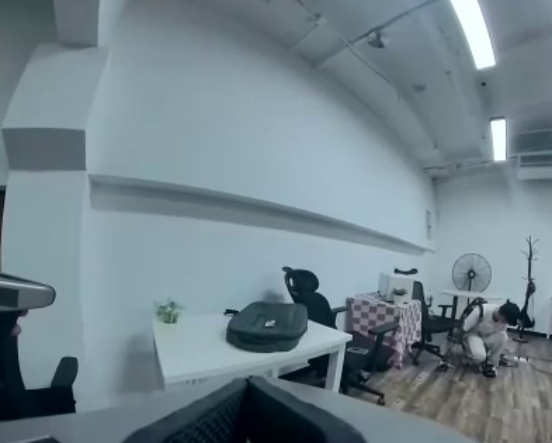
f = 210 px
Input: Give an estimate of the distance between the spot at pixel (236, 303) and the bag @ (268, 324). I need it in m. Just the number.
Output: 0.58
Input: Give an estimate of the distance between the spot at pixel (349, 350) and the spot at pixel (389, 342). I need it in m. Just the number.
Output: 0.64
Input: Give an estimate of the distance between the spot at pixel (211, 211) and the spot at pixel (349, 85). I need it in m. Just the number.
Output: 2.27
Input: Give an estimate of the distance between the spot at pixel (127, 206) and the spot at pixel (434, 397). I need it in m. Just the number.
Output: 2.71
Input: How far is the spot at pixel (127, 206) from where the picture was taken? I need it in m. Just the number.
Output: 1.03
Input: Camera-to-spot at pixel (349, 350) range? I need it in m. Just the number.
Output: 1.33
Input: Roughly how much farther back than the bag @ (268, 324) is the spot at pixel (349, 85)? I need it in m. Just the number.
Output: 1.55
Input: Quick one: depth of the spot at pixel (389, 342)? I need it in m. Just the number.
Output: 1.66
